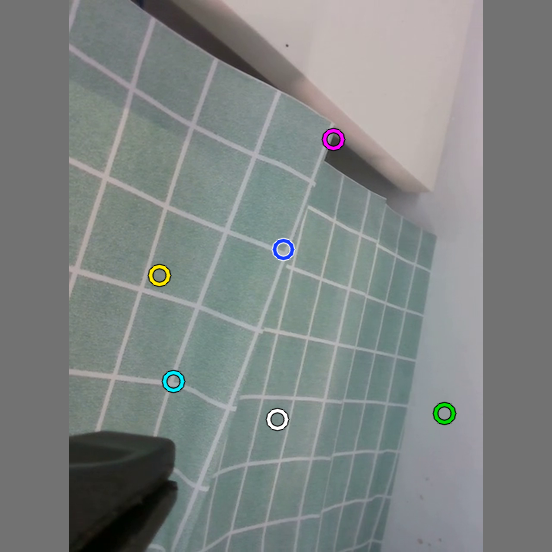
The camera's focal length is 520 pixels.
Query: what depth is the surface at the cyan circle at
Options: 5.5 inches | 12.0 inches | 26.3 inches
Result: 12.0 inches
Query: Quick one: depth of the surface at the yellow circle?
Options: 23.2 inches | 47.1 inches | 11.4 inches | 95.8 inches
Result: 11.4 inches
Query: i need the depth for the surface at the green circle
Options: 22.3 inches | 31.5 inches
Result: 22.3 inches
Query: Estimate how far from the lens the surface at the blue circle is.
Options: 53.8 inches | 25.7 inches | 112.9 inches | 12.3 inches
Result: 12.3 inches
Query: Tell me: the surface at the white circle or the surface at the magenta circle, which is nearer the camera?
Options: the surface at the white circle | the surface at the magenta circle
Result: the surface at the white circle
